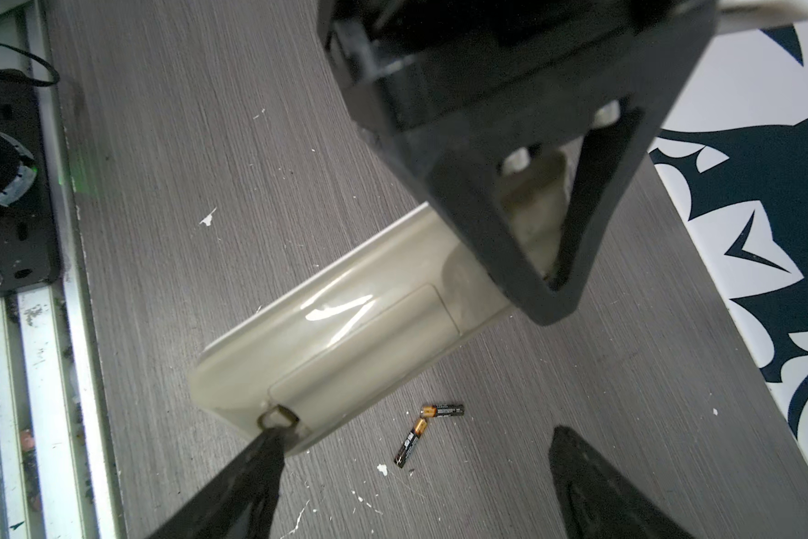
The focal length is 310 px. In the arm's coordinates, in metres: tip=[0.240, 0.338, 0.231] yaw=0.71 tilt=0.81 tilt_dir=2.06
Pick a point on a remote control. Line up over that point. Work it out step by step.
Remote control: pixel (342, 341)
Going straight down, the gripper lands at: (366, 398)
Gap right in the picture ≈ -0.023 m
Gap up in the picture ≈ 0.027 m
Picture right, in the arm's axes = (cos(yaw), sin(yaw)) = (cos(0.71), sin(0.71)) = (0.758, 0.652)
Picture up, in the arm's axes = (-sin(yaw), cos(yaw)) = (-0.652, 0.758)
Move = gap right · picture right + gap up · picture up = -0.023 · (0.758, 0.652) + 0.027 · (-0.652, 0.758) = (-0.035, 0.005) m
Target = tip + move = (0.240, 0.338) + (-0.035, 0.005) = (0.205, 0.343) m
Length of the move = √((-0.035)² + 0.005²) = 0.035 m
Already lined up (within 0.02 m)? 0.035 ≥ 0.02, so no
